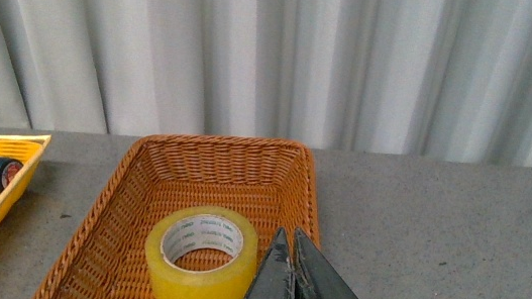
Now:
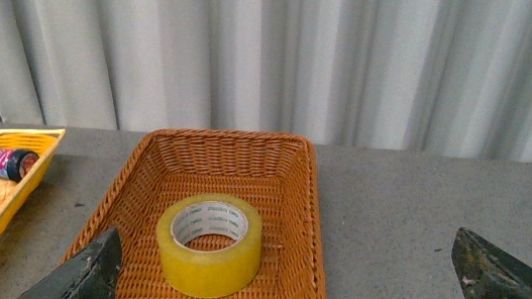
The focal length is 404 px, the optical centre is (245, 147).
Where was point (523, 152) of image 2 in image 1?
[528, 154]
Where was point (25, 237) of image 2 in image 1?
[7, 252]
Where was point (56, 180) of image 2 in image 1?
[41, 188]
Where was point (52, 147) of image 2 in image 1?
[37, 155]
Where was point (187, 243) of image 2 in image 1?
[178, 259]
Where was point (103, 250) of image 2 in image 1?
on the gripper
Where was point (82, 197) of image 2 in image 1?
[68, 207]
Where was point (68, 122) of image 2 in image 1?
[55, 126]
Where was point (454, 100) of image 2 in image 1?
[457, 103]
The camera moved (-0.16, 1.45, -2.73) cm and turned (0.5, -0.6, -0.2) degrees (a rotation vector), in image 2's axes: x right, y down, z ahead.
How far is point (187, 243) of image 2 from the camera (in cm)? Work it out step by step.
In image 1: (178, 259)
Lens distortion: small
Corrected for the turn = (178, 259) rotated by (-0.5, 0.6, 0.2) degrees = (182, 262)
Parallax in y = 262 - 243 = 19 px
Pixels from centre = 262 - 147 = 115 px
Depth = (focal length × move down - pixels from centre × move ahead) / parallax = (404 × 1.45 - 115 × (-2.73)) / 19 = (585.8 - (-313.95)) / 19 = 899.75 / 19 = 47.4 cm
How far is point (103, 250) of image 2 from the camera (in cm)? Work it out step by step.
In image 1: it moves with the camera, so can't triangulate
Estimated depth ≈ 8.8 cm
